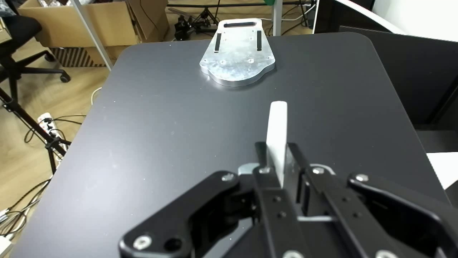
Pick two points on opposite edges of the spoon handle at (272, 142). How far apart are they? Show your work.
Physical span ≈ 1.3 cm
Opposite edges: (265, 142), (286, 144)
Span in the image = sqrt((286 - 265)^2 + (144 - 142)^2) = 21 px
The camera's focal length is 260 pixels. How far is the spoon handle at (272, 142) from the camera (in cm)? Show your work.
Distance = focal length * physical span / span in the image = 260 * 1.3 / 21 = 16.1 cm
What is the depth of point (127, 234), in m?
0.086
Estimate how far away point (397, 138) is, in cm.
49.9
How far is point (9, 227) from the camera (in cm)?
130.9
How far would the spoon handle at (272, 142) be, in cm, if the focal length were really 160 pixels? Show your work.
Distance = focal length * physical span / span in the image = 160 * 1.3 / 21 = 9.9 cm
